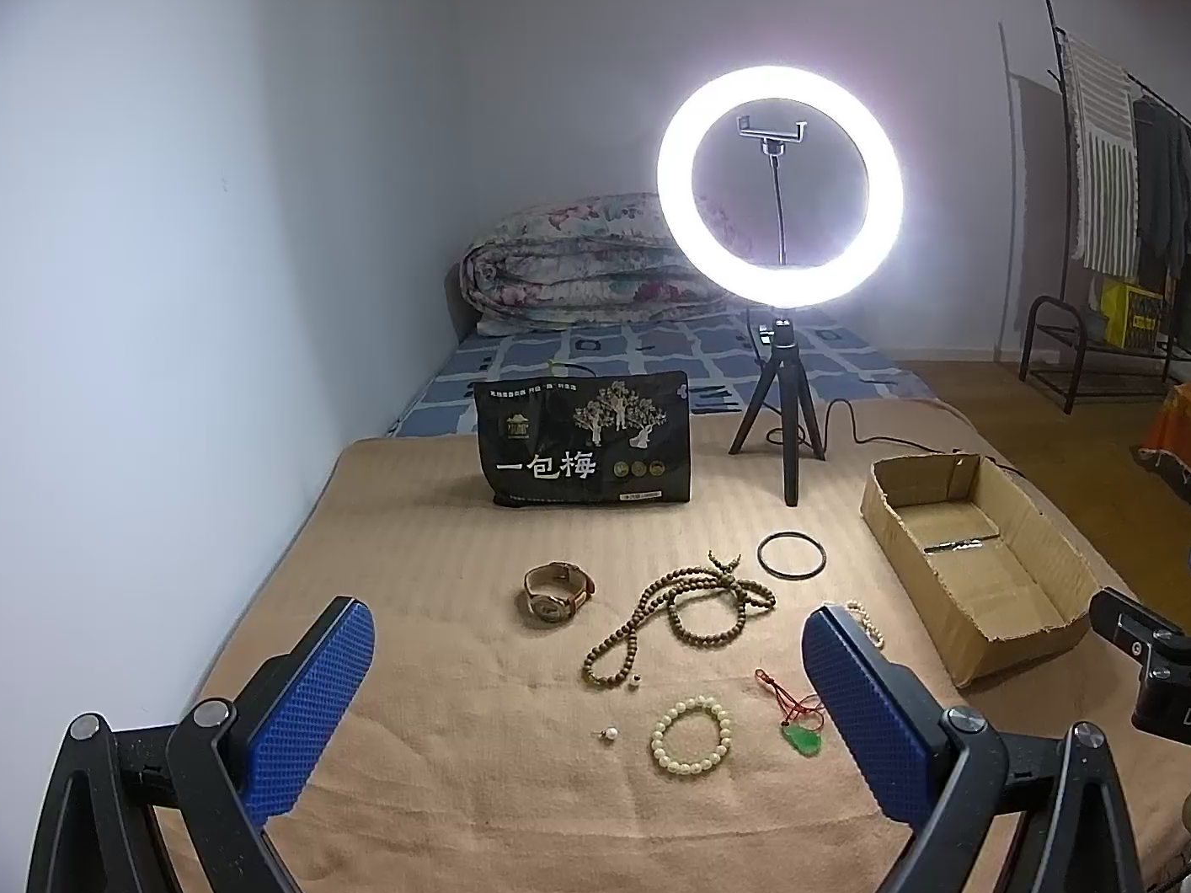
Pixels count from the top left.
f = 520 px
- Which one would leave less free room on a small plate if set down on it, the brown-strapped watch or the black snack bag at 555,441?
- the black snack bag
- Before grasping, the arm should get the cardboard box at 1000,589 into the image centre. Should the camera yaw left or right?
- right
- If a sorter got both items wrong, which would it have put in the 'large' bin: the brown-strapped watch or the black snack bag at 555,441?
- the brown-strapped watch
- Drag the cardboard box at 1000,589 horizontally toward the nearest side edge of the frame. Which of its sides is at the back, right or left?
- left
